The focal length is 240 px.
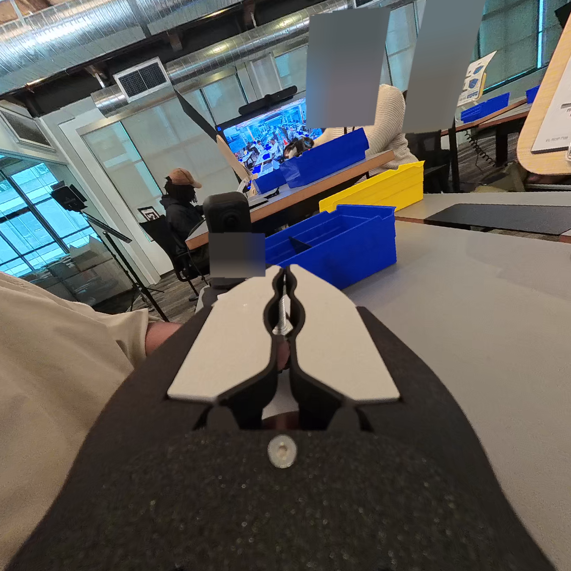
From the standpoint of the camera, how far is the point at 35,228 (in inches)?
152.07

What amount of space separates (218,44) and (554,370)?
16.198 ft

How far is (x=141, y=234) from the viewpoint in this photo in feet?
14.602

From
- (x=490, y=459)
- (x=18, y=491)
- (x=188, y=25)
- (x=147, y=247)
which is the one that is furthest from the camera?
(x=147, y=247)

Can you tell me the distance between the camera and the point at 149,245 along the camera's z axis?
4553 mm

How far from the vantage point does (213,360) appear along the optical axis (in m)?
0.073

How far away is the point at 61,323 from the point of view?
29.2 cm

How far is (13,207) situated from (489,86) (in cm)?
858.1

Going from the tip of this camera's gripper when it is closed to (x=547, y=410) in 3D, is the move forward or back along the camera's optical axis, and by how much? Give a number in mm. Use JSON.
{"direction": "forward", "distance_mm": 34}

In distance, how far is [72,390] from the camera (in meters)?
0.267

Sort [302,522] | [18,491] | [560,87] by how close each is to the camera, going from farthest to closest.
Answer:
[560,87], [18,491], [302,522]

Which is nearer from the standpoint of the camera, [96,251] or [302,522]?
[302,522]

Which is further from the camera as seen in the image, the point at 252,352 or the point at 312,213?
the point at 312,213

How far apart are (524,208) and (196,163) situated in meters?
4.911

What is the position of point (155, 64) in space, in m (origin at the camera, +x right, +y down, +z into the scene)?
(-1.769, -2.992, 3.250)

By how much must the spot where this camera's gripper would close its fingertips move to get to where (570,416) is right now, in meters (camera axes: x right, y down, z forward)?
(0.202, 0.102, 0.026)

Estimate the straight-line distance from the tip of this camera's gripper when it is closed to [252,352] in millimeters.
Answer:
75

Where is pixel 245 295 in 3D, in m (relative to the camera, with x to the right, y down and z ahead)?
(-0.017, 0.004, 0.101)

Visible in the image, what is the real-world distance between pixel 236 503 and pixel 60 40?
393.4 cm

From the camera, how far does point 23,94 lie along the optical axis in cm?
321.1

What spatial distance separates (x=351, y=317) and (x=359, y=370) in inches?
0.93

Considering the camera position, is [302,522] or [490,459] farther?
[490,459]

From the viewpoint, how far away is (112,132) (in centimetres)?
392.0

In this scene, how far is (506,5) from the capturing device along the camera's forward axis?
432.3 centimetres

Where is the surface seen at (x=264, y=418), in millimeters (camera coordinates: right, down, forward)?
(-23, 146, 262)

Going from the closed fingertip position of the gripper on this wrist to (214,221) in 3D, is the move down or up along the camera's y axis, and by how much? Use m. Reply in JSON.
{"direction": "up", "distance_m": 0.054}

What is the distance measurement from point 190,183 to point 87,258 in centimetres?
296.2
